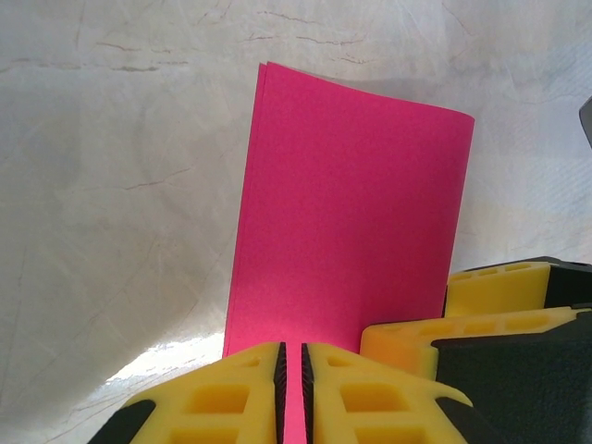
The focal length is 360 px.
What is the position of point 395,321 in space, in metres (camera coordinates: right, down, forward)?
(0.038, 0.035, 0.131)

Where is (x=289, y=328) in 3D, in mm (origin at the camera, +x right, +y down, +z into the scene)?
(-1, 35, 119)

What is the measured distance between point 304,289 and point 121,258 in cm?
5.6

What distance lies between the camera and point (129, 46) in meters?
0.083

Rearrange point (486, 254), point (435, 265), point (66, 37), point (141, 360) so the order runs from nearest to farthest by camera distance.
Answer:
point (66, 37)
point (141, 360)
point (435, 265)
point (486, 254)

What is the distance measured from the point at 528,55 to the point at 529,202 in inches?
3.60

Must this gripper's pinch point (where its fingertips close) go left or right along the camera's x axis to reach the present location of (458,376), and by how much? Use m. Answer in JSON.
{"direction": "right", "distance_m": 0.042}

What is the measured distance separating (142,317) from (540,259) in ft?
0.535

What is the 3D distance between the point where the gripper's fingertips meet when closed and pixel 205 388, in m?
0.029

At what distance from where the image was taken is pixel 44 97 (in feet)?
0.246

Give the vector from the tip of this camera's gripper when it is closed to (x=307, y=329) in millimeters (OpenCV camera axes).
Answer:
(5, 0, 28)

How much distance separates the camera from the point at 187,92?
3.64 inches

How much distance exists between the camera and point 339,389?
2.64 inches

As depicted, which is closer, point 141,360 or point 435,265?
point 141,360

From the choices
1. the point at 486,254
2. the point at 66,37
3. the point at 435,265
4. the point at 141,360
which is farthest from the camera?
the point at 486,254

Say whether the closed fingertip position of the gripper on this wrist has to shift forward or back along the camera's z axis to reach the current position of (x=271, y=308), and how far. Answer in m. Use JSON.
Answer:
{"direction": "forward", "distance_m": 0.023}

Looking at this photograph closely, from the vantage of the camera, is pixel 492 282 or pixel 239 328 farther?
pixel 492 282

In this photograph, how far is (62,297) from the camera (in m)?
0.083

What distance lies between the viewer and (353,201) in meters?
0.118

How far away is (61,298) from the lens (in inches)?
3.28

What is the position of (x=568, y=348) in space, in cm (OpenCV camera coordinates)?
(6.2, 2.8, 8.0)

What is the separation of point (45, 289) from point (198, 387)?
0.140ft

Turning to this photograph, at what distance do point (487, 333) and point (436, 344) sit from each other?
1.5cm

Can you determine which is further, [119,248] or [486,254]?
[486,254]

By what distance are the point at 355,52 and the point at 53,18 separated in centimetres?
8.9

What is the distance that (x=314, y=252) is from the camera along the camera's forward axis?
117mm

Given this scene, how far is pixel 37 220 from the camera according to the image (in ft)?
0.256
